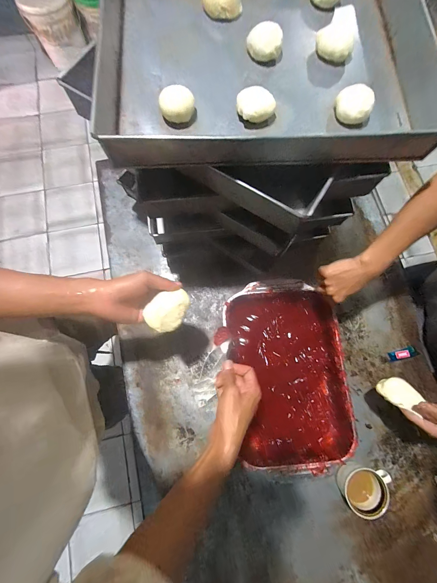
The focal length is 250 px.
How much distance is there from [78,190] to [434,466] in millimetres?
2032

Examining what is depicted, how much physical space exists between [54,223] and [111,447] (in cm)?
132.4

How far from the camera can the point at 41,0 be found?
1414 mm

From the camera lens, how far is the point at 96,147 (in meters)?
1.595

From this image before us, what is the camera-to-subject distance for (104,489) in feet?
3.917

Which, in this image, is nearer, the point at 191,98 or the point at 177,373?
the point at 191,98

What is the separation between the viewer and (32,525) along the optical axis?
222 millimetres

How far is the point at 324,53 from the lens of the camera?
389 millimetres

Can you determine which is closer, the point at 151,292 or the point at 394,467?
the point at 151,292

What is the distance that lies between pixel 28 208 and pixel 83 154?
495 mm

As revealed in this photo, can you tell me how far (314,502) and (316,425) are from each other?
0.170 metres

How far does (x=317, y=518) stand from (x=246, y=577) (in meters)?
0.197

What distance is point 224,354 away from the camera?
0.639 m

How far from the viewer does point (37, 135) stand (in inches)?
65.18

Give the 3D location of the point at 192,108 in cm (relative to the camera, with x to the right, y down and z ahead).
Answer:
(-3.7, -26.2, 35.5)

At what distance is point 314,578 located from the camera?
0.527 m

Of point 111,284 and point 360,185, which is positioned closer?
point 111,284

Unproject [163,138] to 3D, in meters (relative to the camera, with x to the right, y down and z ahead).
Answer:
(-0.064, -0.179, 0.290)

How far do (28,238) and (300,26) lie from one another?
168.9 centimetres

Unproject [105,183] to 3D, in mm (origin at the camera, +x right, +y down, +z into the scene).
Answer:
(-338, -324, 741)

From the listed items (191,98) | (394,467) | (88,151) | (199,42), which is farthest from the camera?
(88,151)

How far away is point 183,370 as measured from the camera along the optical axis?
63.1 centimetres

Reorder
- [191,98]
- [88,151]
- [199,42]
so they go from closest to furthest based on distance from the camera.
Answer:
[191,98] → [199,42] → [88,151]
